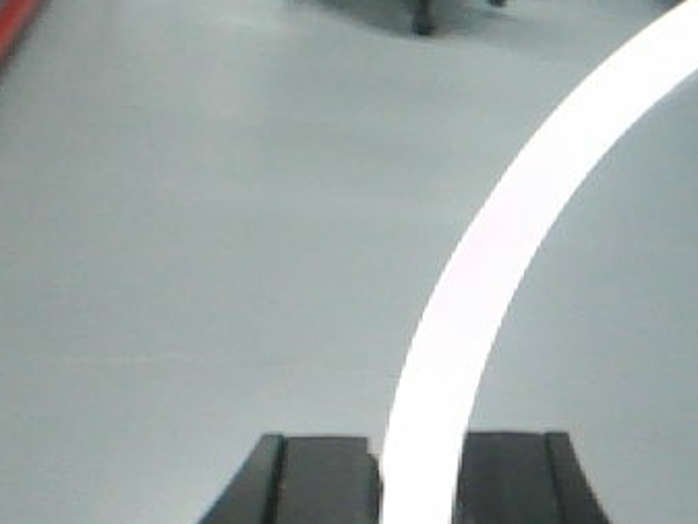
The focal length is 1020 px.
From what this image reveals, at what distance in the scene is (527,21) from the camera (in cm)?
281.9

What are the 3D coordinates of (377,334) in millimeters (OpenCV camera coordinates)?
(49, 118, 1666)

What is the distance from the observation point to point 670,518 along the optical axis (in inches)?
56.99

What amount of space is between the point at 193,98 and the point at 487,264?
2.16m

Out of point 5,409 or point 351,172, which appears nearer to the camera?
point 5,409

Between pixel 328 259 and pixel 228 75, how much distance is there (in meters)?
0.70

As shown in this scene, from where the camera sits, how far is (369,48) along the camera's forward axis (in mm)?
2535

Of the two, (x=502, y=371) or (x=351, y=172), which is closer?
(x=502, y=371)

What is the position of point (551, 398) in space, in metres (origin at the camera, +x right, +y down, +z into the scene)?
(0.321, 0.216, 1.608)

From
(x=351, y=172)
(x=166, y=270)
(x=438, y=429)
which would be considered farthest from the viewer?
(x=351, y=172)

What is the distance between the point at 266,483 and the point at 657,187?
7.214 feet

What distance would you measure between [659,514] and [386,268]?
623 mm

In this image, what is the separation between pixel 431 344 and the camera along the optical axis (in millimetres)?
99

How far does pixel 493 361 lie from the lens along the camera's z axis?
1.66m

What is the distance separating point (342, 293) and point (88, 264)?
1.388ft

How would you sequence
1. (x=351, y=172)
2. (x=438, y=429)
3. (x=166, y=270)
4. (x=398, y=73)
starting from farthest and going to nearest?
(x=398, y=73)
(x=351, y=172)
(x=166, y=270)
(x=438, y=429)

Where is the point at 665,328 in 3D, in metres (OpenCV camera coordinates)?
(0.561, 0.117, 1.789)

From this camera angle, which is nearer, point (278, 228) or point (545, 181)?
point (545, 181)

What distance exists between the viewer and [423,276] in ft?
5.92

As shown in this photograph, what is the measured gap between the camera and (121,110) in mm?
2120

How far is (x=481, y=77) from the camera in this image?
2491 mm

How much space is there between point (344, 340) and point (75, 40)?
1.13 meters

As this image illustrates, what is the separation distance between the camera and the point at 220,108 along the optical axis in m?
2.19
